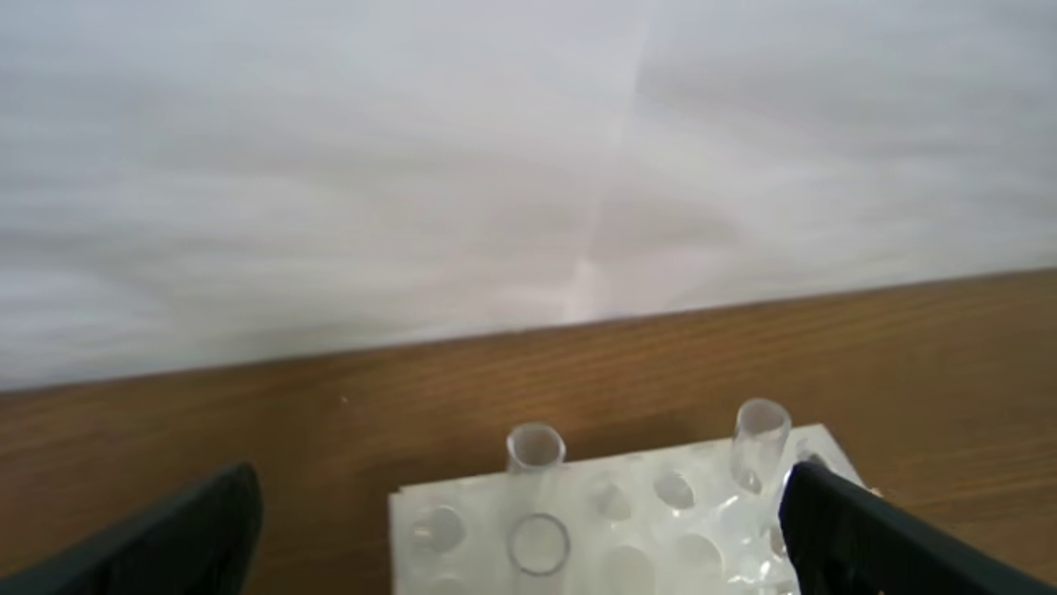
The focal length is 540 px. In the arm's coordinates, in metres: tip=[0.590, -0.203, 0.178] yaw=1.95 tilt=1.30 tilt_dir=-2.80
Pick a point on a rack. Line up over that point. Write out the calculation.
Rack: at (636, 516)
Going straight down, the gripper lands: below the image
Offset right in the image ≈ 0.048 m
Offset up in the image ≈ 0.042 m
Image right, in the arm's axes = (cos(yaw), sin(yaw)) = (cos(1.95), sin(1.95)) = (-0.370, 0.929)
Image up, in the arm's axes = (-sin(yaw), cos(yaw)) = (-0.929, -0.370)
Move = offset right × image right + offset up × image up = 0.048 × (-0.370, 0.929) + 0.042 × (-0.929, -0.370) = (-0.057, 0.029) m
New position = tip + move = (0.590, -0.203) + (-0.057, 0.029) = (0.533, -0.174) m
Length of the move = √((-0.057)² + 0.029²) = 0.064 m
Lined up to begin with (within 0.02 m)? 0.064 ≥ 0.02, so no
